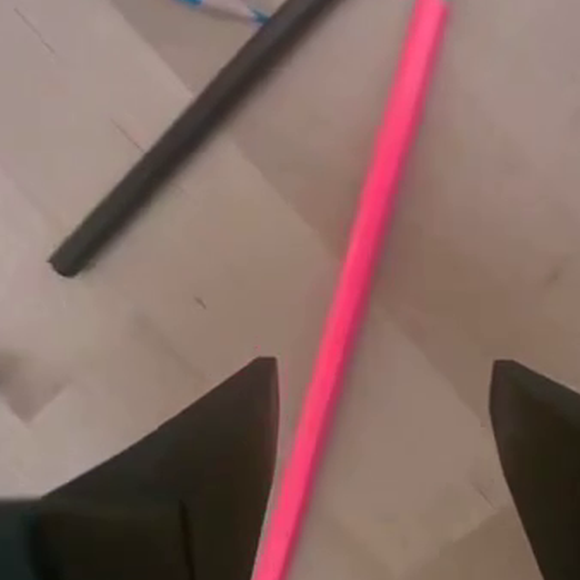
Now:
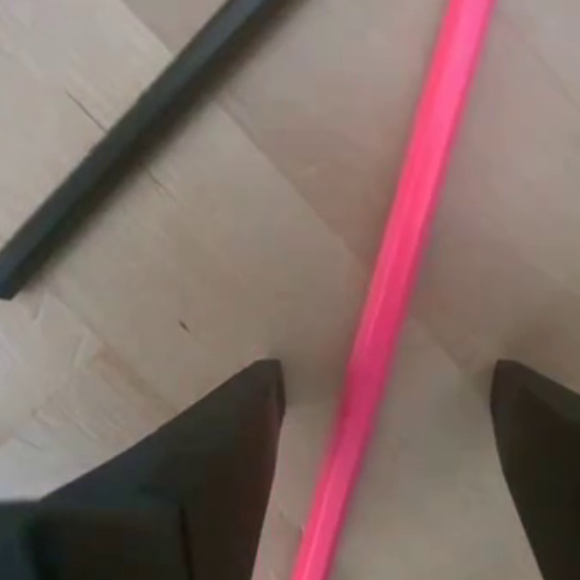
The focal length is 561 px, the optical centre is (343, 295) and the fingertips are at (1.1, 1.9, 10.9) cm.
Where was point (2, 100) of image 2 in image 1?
[72, 132]
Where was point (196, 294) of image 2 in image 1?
[209, 276]
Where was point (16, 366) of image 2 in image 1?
[77, 328]
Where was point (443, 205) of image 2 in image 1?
[398, 213]
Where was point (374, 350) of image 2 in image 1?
[340, 331]
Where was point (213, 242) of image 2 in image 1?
[223, 239]
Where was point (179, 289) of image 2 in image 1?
[196, 272]
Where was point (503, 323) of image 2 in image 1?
[447, 305]
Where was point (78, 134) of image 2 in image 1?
[122, 156]
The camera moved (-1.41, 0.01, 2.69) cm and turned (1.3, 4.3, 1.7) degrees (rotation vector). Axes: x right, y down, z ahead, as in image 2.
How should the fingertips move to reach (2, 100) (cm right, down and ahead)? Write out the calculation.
Same point in image 1: (72, 132)
Lens distortion: small
With the camera's turn undone = (72, 132) rotated by (-1.3, -4.3, -1.7) degrees = (15, 148)
Shift in y = 148 - 100 = 48 px
Pixels from centre = 148 - 295 = -147 px
Depth = (focal length * move down - pixels from centre * move ahead) / shift = (561 * 0.01 - (-147) * 2.69) / 48 = (5.61 - (-395.43)) / 48 = 401.04 / 48 = 8.4 cm
Right of the camera = (x - centre x) * depth / focal length = (2 - 343) * 8.4 / 561 = -5.1 cm
Down from the camera = (y - centre y) * depth / focal length = (100 - 295) * 8.4 / 561 = -2.9 cm
From the fingertips = (right, down, depth) - fingertips = (-5.1, -2.9, 8.4) - (1.1, 1.9, 10.9) = (-6.2, -4.8, -2.5) cm
Is that point where the fingertips would close? no
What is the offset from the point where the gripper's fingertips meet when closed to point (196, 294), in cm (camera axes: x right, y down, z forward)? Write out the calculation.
Same point in image 1: (209, 276)
Lens distortion: small
With the camera's turn undone = (209, 276) rotated by (-1.3, -4.3, -1.7) degrees = (163, 293)
Shift in x = 163 - 196 = -33 px
Pixels from centre = 163 - 343 = -180 px
Depth = (focal length * move right - pixels from centre * move ahead) / shift = (561 * (-1.41) - (-180) * 2.69) / (-33) = (-791.01 - (-484.2)) / (-33) = -306.81 / (-33) = 9.3 cm
Right of the camera = (x - centre x) * depth / focal length = (196 - 343) * 9.3 / 561 = -2.4 cm
Down from the camera = (y - centre y) * depth / focal length = (294 - 295) * 9.3 / 561 = 0.0 cm
From the fingertips = (right, down, depth) - fingertips = (-2.4, 0.0, 9.3) - (1.1, 1.9, 10.9) = (-3.5, -1.9, -1.6) cm
Is that point where the fingertips would close? no
